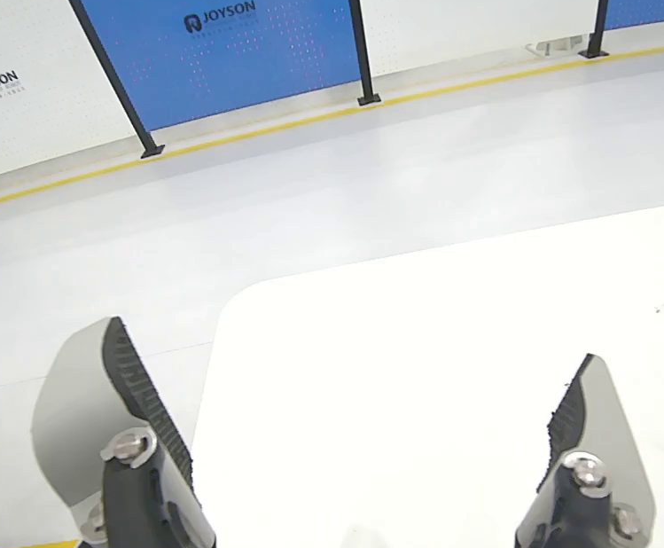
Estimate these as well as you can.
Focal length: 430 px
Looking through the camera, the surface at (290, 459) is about 1.0 ft away.
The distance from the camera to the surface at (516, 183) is 5.6 ft.
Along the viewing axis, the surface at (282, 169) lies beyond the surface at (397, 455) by 6.4 ft.
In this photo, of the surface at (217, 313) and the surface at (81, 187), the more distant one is the surface at (81, 187).
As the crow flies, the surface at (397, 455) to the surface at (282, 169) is 6.8 ft.
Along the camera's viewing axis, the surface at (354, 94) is 8.7 ft out.
